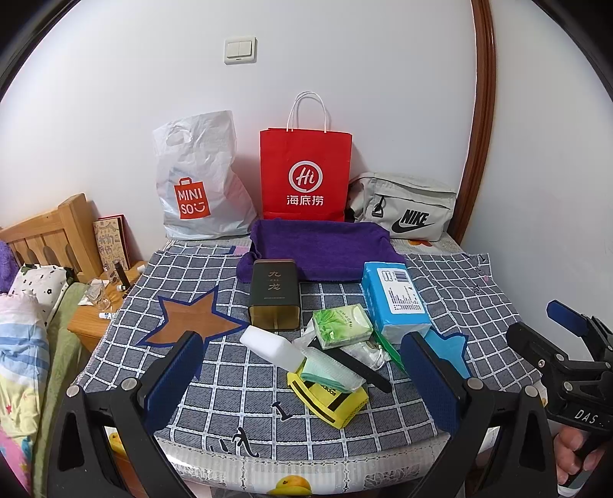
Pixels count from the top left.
The image puts pixel (249, 227) at a depth of 614 mm.
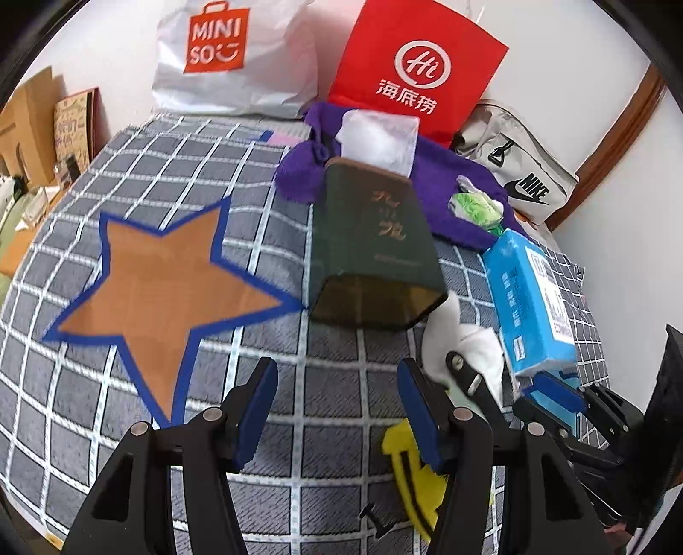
The image puts pixel (361, 455) at a depth of 142 mm.
